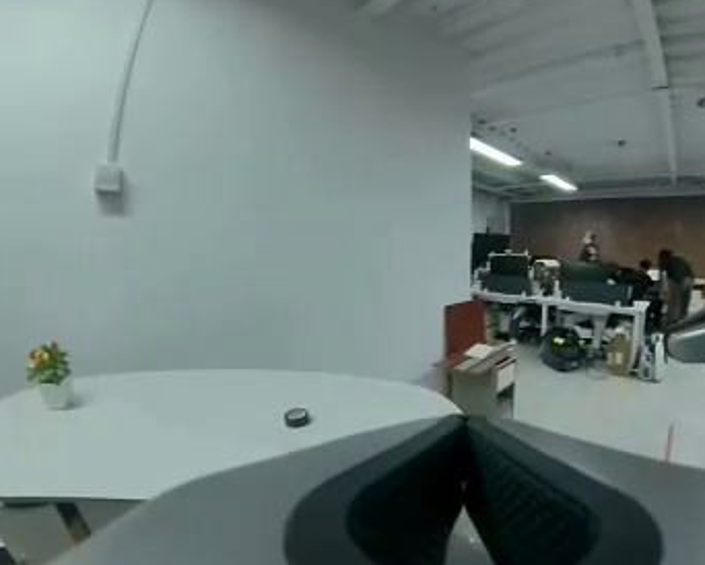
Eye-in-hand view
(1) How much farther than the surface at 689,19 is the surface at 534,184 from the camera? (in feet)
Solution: about 10 feet
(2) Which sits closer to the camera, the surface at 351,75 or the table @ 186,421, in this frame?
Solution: the table @ 186,421
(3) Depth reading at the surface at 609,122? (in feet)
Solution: about 7 feet
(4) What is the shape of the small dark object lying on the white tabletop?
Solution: Round, like a short disc.
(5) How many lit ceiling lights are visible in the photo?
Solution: There are two lit ceiling lights visible.
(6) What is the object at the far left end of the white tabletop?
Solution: It is a small potted plant with colourful flowers or leaves in a white pot.
